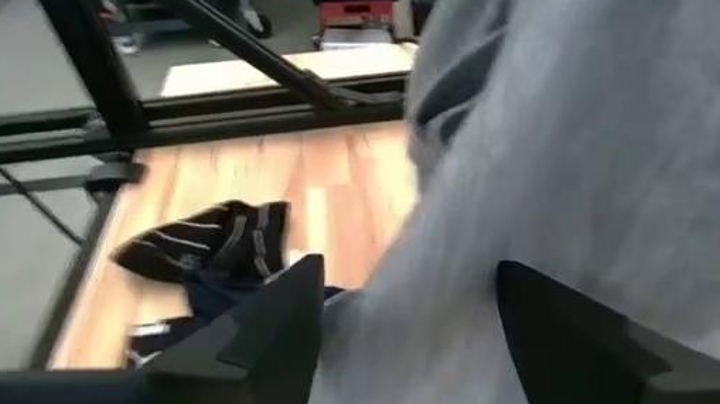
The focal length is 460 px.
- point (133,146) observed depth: 514 mm
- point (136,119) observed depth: 507 mm
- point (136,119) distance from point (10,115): 195 mm
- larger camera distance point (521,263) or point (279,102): Point (279,102)
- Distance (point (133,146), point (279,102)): 169 mm
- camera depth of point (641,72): 98 mm
